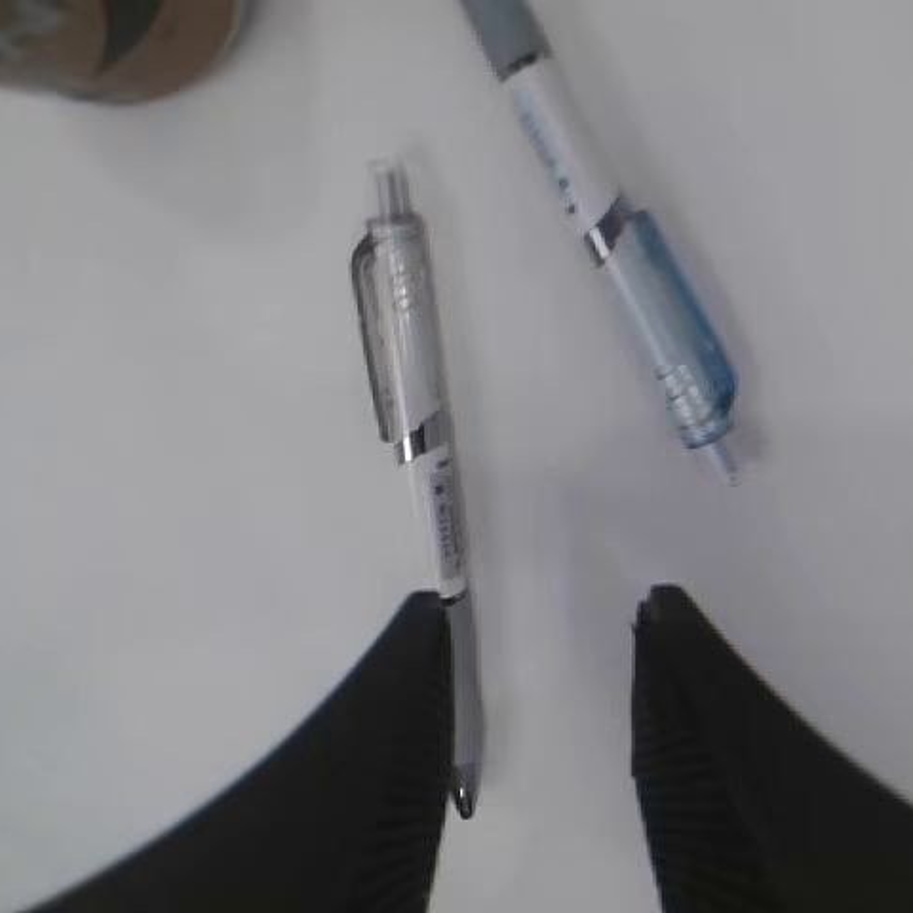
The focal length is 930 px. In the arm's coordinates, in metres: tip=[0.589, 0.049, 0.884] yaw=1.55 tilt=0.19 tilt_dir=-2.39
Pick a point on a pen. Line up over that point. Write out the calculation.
Pen: pixel (643, 276)
Spot straight below the gripper: (586, 421)
Error right in the image: about 0.011 m
Error up in the image: about 0.032 m
Image right, in the arm's axes = (cos(yaw), sin(yaw)) = (cos(1.55), sin(1.55)) = (0.021, 1.000)
Image up, in the arm's axes = (-sin(yaw), cos(yaw)) = (-1.000, 0.021)
Move = error right * image right + error up * image up = 0.011 * (0.021, 1.000) + 0.032 * (-1.000, 0.021) = (-0.032, 0.012) m
New position = tip + move = (0.589, 0.049) + (-0.032, 0.012) = (0.557, 0.061) m
Length of the move = sqrt((-0.032)^2 + 0.012^2) = 0.034 m
Lined up before the move (within 0.02 m)? 0.034 >= 0.02, so no
